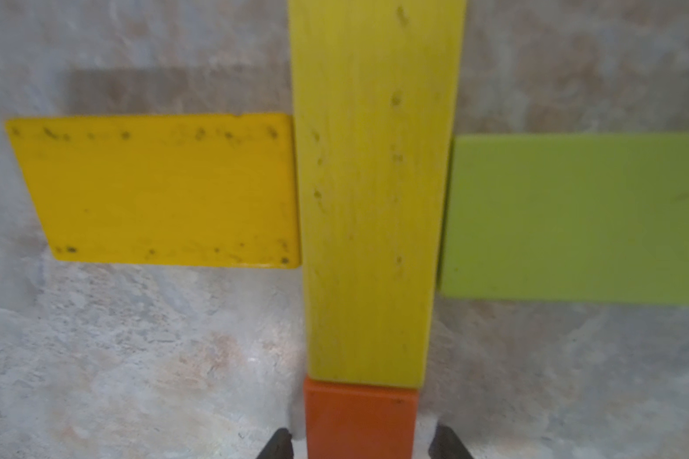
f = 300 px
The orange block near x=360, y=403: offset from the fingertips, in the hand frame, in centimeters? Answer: Left by 0.1 cm, then up by 2.9 cm, then back by 1.2 cm
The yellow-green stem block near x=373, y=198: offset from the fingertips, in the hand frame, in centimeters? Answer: Right by 0.2 cm, then up by 7.3 cm, then back by 0.3 cm
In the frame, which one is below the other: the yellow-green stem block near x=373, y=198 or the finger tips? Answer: The finger tips
